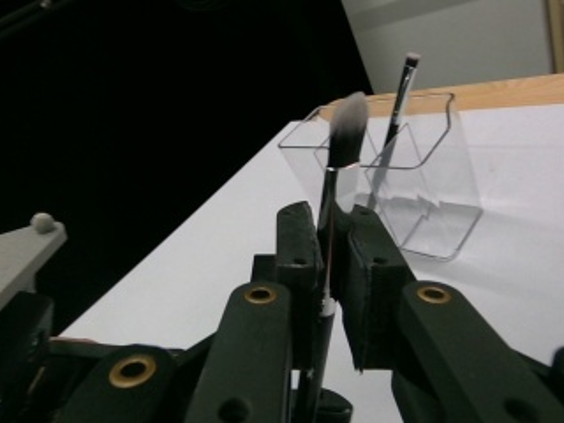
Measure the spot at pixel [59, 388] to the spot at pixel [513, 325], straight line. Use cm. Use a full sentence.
The segment joining the spot at pixel [59, 388] and the spot at pixel [513, 325] has a length of 22.5 centimetres.

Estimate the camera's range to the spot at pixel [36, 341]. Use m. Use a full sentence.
The spot at pixel [36, 341] is at a depth of 0.111 metres.

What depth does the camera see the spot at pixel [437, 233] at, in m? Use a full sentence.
In this image, the depth of the spot at pixel [437, 233] is roughly 0.258 metres.

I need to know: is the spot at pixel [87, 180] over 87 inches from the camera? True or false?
False

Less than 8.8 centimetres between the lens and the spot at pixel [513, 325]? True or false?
False

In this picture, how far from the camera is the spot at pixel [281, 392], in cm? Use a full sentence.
The spot at pixel [281, 392] sits 5.2 centimetres from the camera.

